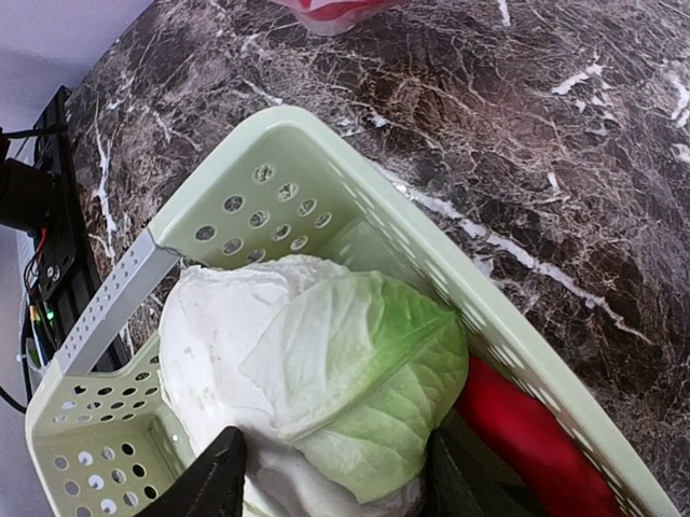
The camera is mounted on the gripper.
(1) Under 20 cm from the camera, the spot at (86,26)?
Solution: no
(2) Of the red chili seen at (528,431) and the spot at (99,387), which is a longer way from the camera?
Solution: the spot at (99,387)
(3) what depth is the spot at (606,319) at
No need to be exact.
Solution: approximately 13 cm
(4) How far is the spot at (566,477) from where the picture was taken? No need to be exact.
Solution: approximately 8 cm
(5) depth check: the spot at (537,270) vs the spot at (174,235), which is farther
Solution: the spot at (537,270)
